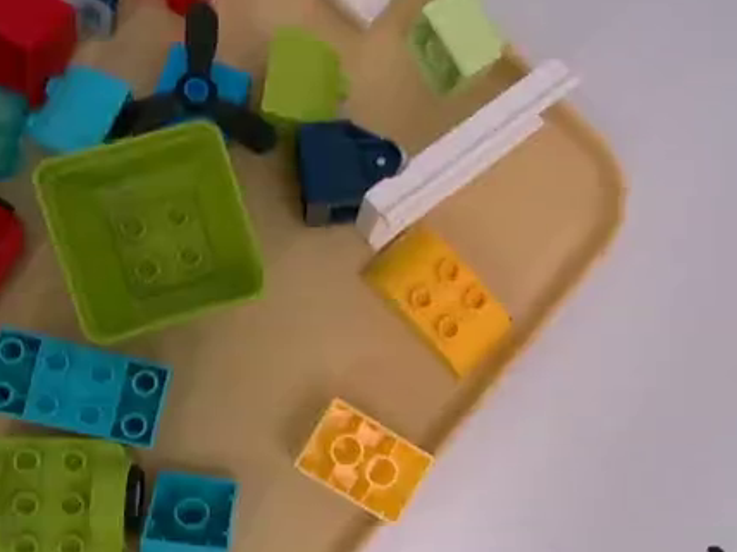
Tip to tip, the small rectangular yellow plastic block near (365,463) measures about 1.9 in.
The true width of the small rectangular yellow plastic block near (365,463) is 1.2 in.
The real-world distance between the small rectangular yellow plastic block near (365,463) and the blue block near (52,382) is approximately 4.8 in.
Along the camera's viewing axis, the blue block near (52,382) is 9.7 in out.
